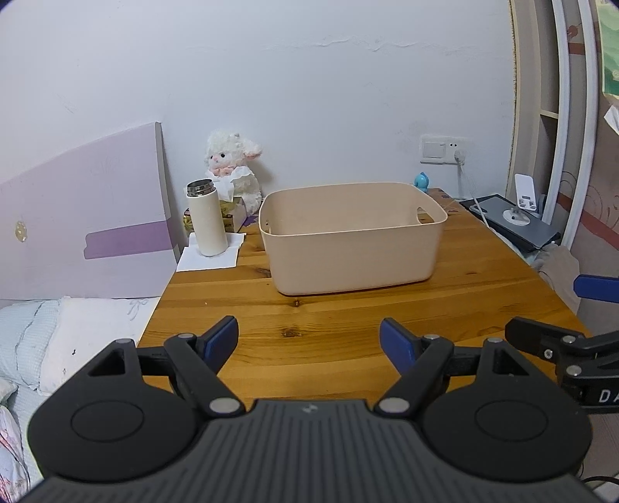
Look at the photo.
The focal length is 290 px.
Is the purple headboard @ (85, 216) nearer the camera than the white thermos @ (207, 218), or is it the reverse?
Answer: The white thermos
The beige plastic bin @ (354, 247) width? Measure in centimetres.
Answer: Approximately 26.7 centimetres
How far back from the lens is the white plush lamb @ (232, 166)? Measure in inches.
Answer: Approximately 27.8 inches
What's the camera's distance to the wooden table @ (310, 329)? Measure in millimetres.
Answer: Approximately 402 millimetres
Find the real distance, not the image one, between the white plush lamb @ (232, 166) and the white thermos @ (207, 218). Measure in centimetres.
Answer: Approximately 22.5 centimetres
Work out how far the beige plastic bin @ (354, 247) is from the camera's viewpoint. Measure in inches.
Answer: Approximately 15.9 inches
